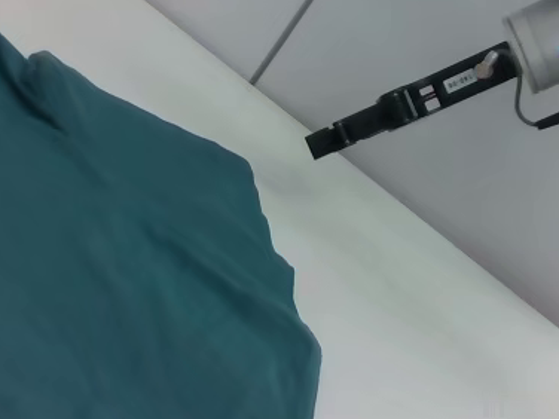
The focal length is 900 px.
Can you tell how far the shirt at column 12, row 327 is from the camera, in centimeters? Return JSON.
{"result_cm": 37.8}
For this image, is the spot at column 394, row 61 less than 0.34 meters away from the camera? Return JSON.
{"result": false}
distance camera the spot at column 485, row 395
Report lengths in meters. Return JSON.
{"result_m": 0.599}
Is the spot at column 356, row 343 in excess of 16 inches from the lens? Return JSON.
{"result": true}
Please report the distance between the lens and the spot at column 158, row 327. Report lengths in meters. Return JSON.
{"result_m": 0.439}
